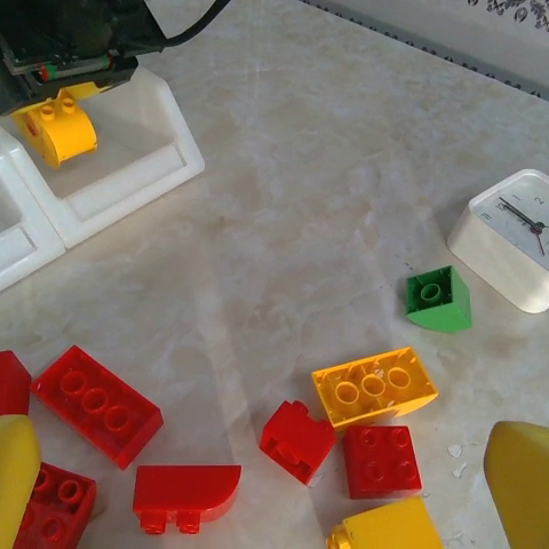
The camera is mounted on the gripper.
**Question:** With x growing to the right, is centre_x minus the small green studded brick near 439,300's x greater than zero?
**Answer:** No.

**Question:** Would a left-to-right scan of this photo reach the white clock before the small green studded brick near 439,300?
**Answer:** No.

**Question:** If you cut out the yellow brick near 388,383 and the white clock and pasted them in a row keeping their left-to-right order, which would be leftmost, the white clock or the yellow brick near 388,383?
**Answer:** The yellow brick.

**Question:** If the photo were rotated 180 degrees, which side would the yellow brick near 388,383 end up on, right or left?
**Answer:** Left.

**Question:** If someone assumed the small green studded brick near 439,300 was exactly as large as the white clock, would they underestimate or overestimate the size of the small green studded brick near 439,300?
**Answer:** Overestimate.

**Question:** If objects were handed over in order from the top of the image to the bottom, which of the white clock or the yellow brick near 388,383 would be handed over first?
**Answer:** The white clock.

